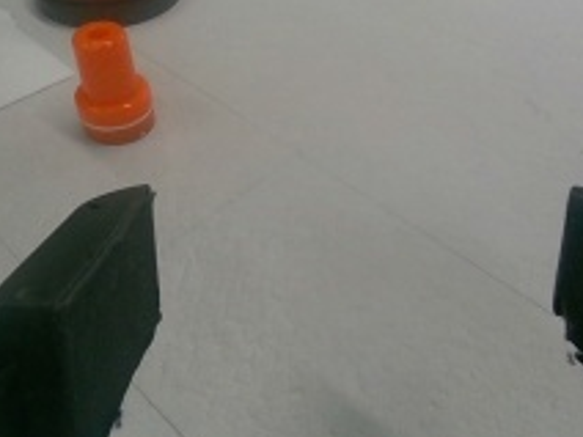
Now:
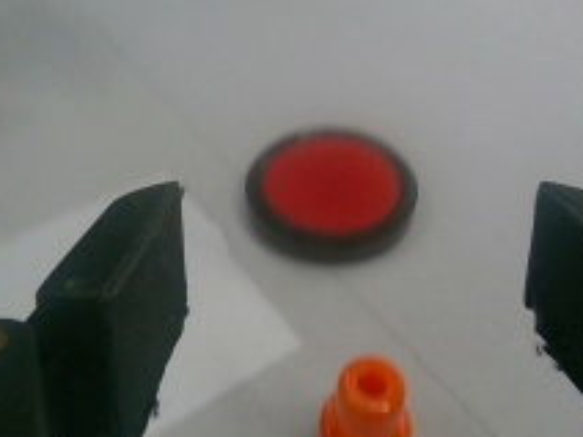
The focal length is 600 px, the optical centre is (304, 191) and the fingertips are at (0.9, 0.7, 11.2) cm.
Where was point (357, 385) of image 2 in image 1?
[86, 35]
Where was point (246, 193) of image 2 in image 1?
out of view
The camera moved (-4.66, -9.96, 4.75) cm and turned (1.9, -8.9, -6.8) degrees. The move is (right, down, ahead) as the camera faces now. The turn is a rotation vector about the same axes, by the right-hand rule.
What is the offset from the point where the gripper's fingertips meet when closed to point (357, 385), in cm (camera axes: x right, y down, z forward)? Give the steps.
Match in image 1: (86, 35)
Lens distortion: small
With the camera's turn undone = (86, 35) rotated by (-1.9, 8.9, 6.8) degrees = (205, 44)
Shift in y = 44 − 385 = -341 px
Pixels from centre = 44 − 191 = -147 px
Depth = (focal length × move down − pixels from centre × move ahead) / shift = (600 × (-9.96) − (-147) × 4.75) / (-341) = (-5976 − (-698.25)) / (-341) = -5277.75 / (-341) = 15.5 cm
Right of the camera = (x − centre x) × depth / focal length = (357 − 304) × 15.5 / 600 = 1.4 cm
Down from the camera = (y − centre y) × depth / focal length = (385 − 191) × 15.5 / 600 = 5.0 cm
From the fingertips = (right, down, depth) − fingertips = (1.4, 5.0, 15.5) − (0.9, 0.7, 11.2) = (0.5, 4.3, 4.3) cm
Would closing now pinch that exact spot? no
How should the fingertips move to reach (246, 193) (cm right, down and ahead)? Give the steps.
Match in image 1: out of view, so can't triangulate
Estimated depth ≈ 23.9 cm
Right of the camera = (x − centre x) × depth / focal length = (246 − 304) × 23.9 / 600 = -2.3 cm
Down from the camera = (y − centre y) × depth / focal length = (193 − 191) × 23.9 / 600 = 0.1 cm
From the fingertips = (right, down, depth) − fingertips = (-2.3, 0.1, 23.9) − (0.9, 0.7, 11.2) = (-3.2, -0.6, 12.7) cm
Would closing now pinch that exact spot? no
